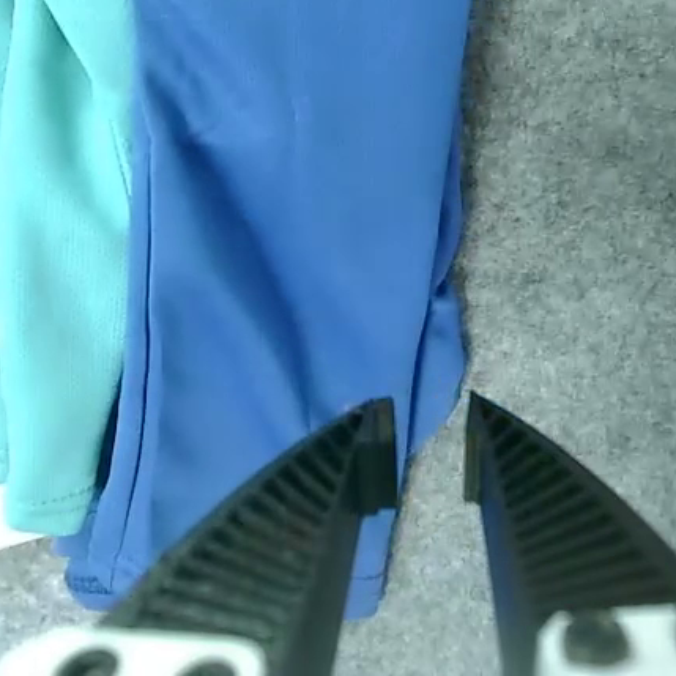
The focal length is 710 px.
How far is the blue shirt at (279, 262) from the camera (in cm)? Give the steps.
True size ≈ 8.9 cm
Opposite edges: (129, 258), (449, 268)
Apparent size = √((449 − 129)² + (268 − 258)²) = 320 px
Depth = focal length × true size / apparent size = 710 × 8.9 / 320 = 19.7 cm
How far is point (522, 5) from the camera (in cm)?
22.3
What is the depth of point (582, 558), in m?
0.088
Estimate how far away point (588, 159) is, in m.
0.230
